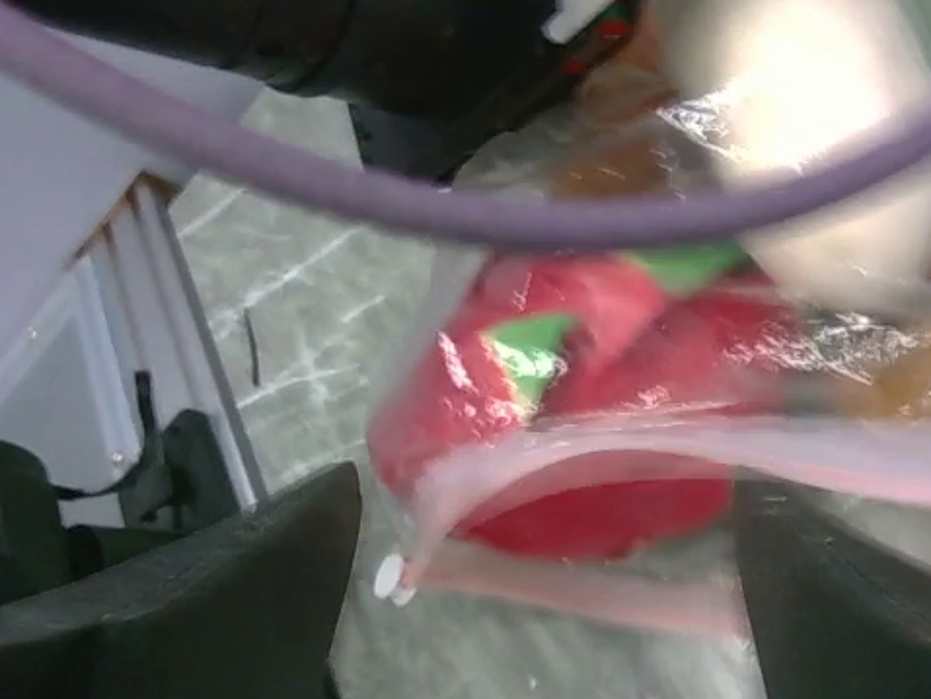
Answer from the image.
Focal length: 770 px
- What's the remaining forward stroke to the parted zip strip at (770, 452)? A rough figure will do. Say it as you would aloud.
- one centimetre
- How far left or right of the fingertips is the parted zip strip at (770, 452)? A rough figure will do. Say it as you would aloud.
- five centimetres to the right
